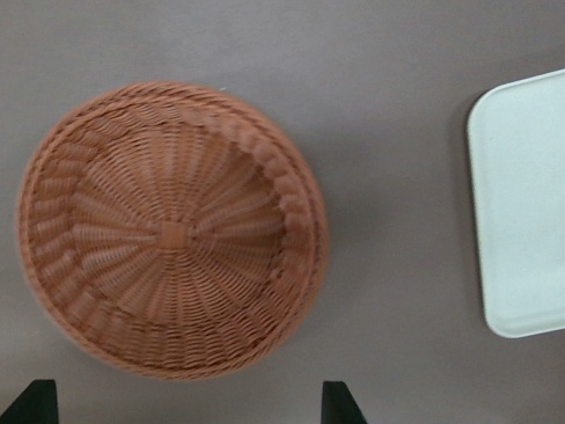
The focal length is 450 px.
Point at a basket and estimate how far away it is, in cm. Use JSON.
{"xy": [170, 232], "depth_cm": 46.0}
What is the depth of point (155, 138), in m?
0.430
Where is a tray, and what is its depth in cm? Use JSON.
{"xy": [535, 204], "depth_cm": 44.4}
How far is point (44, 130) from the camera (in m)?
0.446
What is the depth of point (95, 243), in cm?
46.9
